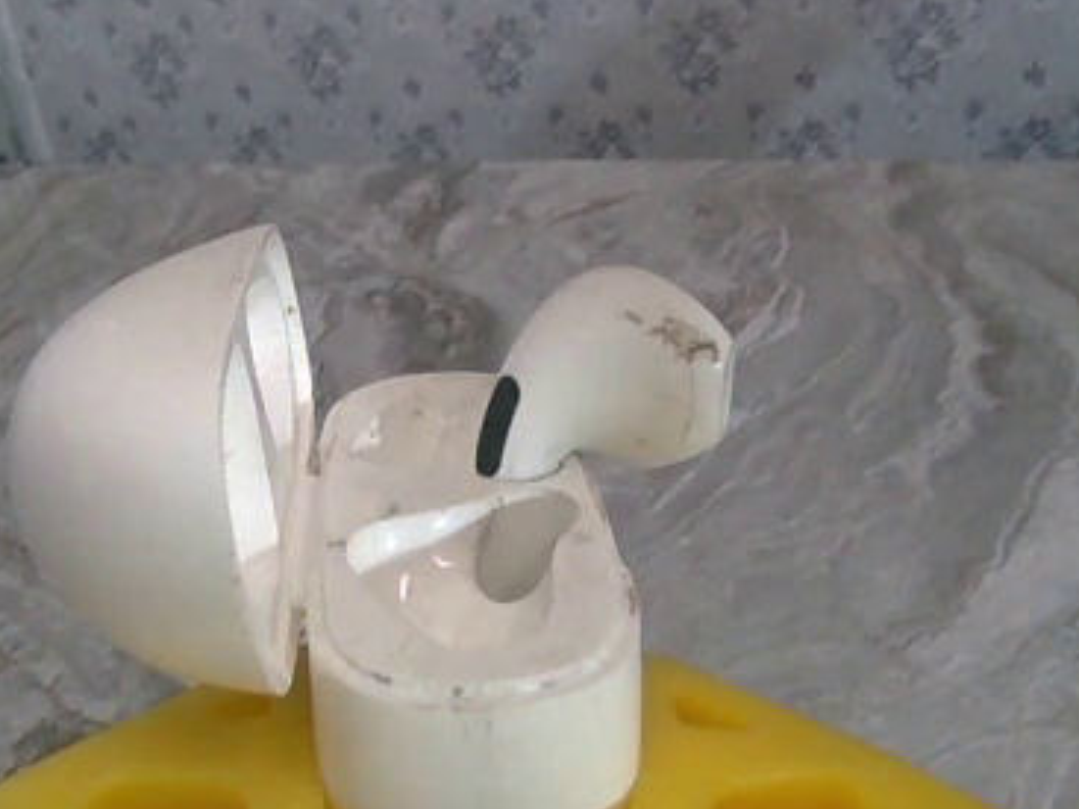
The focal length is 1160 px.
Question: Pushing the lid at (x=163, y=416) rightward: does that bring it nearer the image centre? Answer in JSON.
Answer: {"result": "yes"}

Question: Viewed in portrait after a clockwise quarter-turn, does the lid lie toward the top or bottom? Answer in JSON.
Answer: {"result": "top"}

